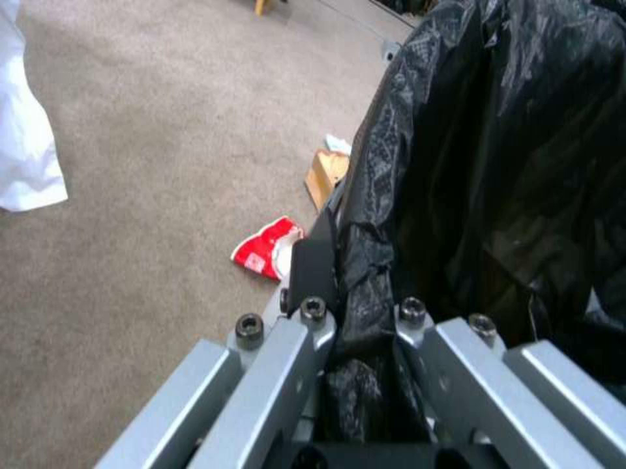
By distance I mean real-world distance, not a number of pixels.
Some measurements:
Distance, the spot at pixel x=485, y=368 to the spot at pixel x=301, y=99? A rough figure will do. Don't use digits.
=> forty-six inches
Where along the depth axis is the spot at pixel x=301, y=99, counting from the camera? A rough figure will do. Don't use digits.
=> forty-six inches
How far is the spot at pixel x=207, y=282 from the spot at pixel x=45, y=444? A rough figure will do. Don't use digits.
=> ten inches
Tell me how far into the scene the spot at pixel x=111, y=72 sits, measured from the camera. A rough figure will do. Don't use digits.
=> thirty-three inches
